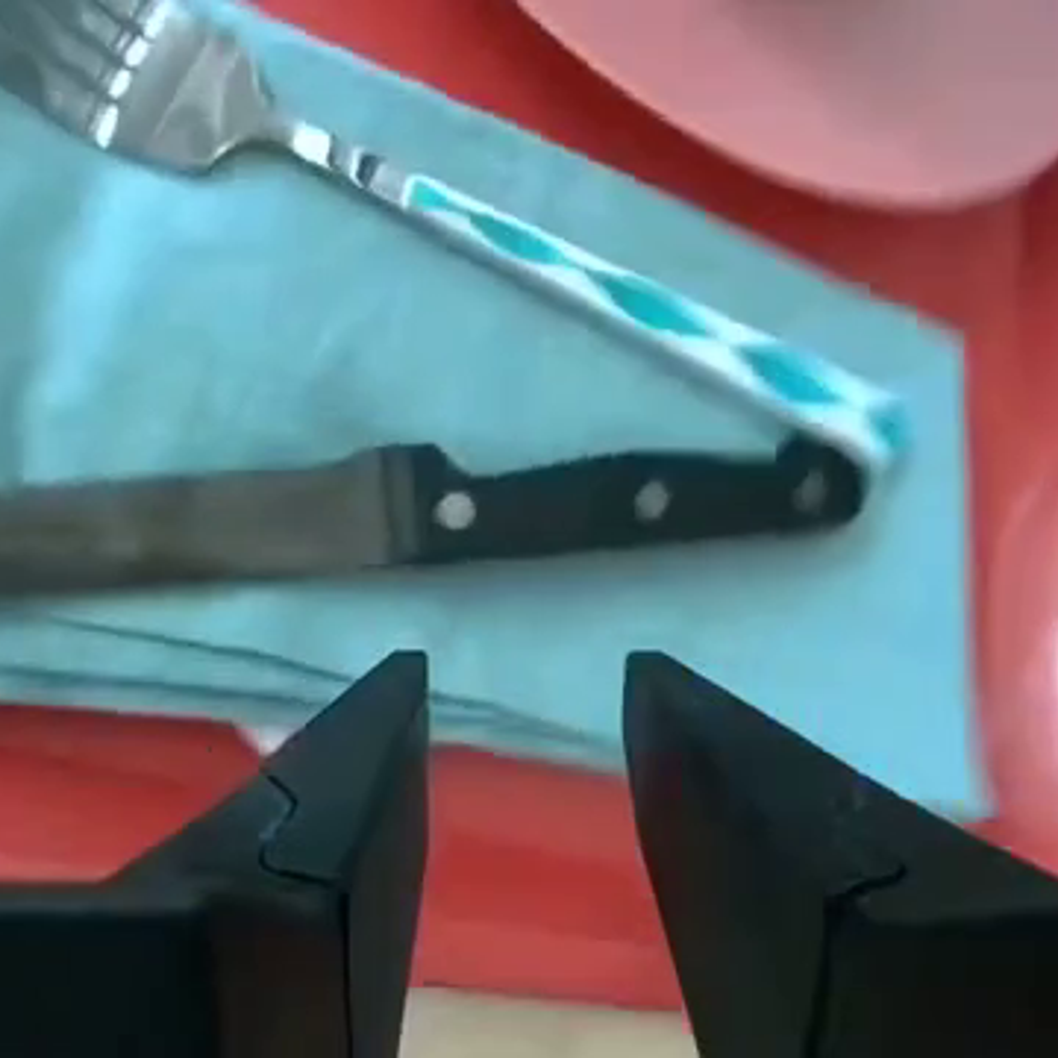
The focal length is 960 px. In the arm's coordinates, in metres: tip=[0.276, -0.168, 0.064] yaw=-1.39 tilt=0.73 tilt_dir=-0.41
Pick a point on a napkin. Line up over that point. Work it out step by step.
Napkin: pixel (7, 310)
Going straight down, the gripper lands at: (361, 721)
Gap right in the picture ~ -0.061 m
Gap up in the picture ~ 0.061 m
Picture right, in the arm's axes = (cos(yaw), sin(yaw)) = (cos(-1.39), sin(-1.39)) = (0.180, -0.984)
Picture up, in the arm's axes = (-sin(yaw), cos(yaw)) = (0.984, 0.180)
Move = gap right * picture right + gap up * picture up = -0.061 * (0.180, -0.984) + 0.061 * (0.984, 0.180) = (0.049, 0.071) m
New position = tip + move = (0.276, -0.168) + (0.049, 0.071) = (0.325, -0.097) m
Length of the move = sqrt(0.049**2 + 0.071**2) = 0.086 m
Lined up before moving (within 0.02 m)? 0.086 >= 0.02, so no
